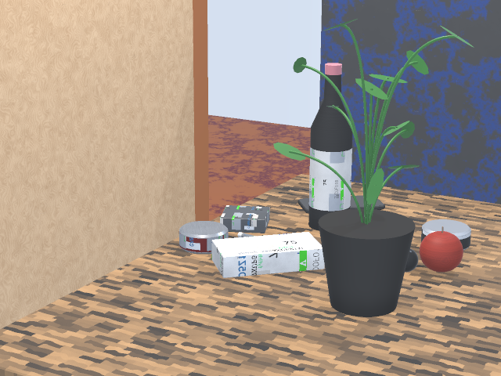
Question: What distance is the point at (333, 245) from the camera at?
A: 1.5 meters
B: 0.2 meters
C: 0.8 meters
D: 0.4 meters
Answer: A

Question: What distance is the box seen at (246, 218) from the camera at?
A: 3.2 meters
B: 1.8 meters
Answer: B

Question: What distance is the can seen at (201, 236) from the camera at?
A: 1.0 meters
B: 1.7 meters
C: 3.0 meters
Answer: B

